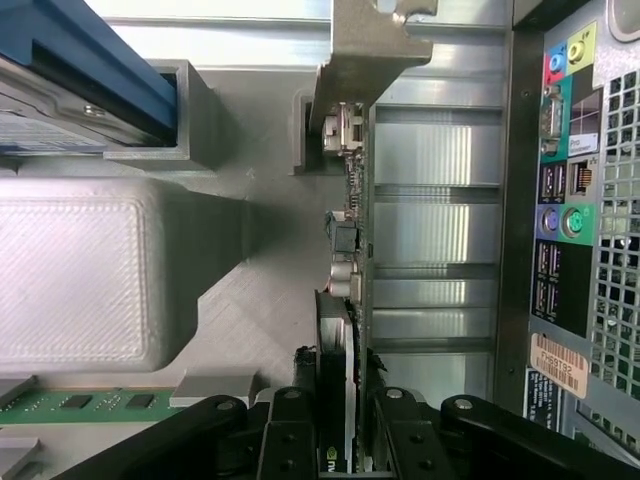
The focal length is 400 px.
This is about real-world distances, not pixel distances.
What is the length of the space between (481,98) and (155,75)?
0.154 m

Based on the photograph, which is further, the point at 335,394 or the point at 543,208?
the point at 543,208

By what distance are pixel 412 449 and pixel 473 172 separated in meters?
0.158

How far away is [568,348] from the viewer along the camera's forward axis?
0.164m

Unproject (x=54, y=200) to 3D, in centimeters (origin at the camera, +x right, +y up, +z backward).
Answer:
(-3.6, 0.6, -5.2)

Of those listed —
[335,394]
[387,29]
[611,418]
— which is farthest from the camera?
[611,418]

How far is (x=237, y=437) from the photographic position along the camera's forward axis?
0.094 meters

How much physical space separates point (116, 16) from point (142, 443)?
0.639 ft

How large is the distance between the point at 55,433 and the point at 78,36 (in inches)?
7.76

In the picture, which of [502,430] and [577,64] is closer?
[502,430]

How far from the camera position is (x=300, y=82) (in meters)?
0.190

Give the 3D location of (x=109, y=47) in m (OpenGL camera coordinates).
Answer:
(-0.055, 0.051, -0.101)

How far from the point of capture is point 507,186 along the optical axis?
18.5 cm

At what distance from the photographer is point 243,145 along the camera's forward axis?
7.48 inches

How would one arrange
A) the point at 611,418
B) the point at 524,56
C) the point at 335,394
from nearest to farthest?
the point at 335,394, the point at 611,418, the point at 524,56

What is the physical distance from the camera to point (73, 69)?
0.088 metres

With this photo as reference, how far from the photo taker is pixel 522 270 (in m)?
0.189

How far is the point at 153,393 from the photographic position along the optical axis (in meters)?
0.192

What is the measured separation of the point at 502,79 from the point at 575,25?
3.7cm

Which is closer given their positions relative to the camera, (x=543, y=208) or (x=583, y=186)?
(x=583, y=186)

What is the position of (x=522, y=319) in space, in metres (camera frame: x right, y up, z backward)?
(0.099, -0.037, -0.191)

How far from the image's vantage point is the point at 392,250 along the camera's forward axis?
20.4cm

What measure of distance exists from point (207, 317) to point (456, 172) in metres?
0.146
